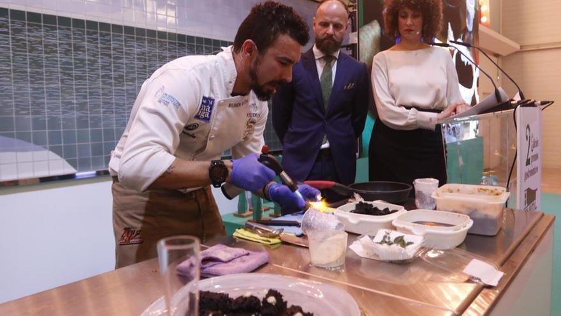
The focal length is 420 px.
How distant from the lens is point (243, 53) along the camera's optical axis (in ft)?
5.31

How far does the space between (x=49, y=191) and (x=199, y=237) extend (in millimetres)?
1065

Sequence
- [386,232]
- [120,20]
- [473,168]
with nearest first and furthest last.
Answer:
1. [386,232]
2. [473,168]
3. [120,20]

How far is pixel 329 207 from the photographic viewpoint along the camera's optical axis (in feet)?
5.23

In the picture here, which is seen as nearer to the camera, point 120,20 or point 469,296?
point 469,296

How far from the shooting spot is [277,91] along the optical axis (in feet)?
8.41

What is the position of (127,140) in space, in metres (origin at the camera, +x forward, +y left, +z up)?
(1.36, 0.50, 0.06)

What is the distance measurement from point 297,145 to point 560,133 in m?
7.48

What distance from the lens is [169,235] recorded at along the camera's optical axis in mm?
1622

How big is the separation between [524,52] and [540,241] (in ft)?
26.8

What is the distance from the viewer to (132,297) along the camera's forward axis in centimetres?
93

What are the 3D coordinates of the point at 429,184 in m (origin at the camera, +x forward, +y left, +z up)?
(1.62, -0.58, -0.10)

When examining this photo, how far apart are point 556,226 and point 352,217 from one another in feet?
12.2

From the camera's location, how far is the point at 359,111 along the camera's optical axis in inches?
103

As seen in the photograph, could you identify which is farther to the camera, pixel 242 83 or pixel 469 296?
pixel 242 83

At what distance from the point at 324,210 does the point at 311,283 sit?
60 centimetres

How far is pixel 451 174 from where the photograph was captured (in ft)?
6.95

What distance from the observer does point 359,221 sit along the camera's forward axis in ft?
4.43

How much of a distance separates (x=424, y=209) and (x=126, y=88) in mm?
1871

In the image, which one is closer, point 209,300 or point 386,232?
point 209,300

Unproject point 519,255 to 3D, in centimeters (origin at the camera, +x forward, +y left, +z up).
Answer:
(122, -69, -28)

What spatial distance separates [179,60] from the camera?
152cm

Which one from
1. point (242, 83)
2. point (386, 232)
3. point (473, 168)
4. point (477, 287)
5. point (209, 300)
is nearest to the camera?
point (209, 300)
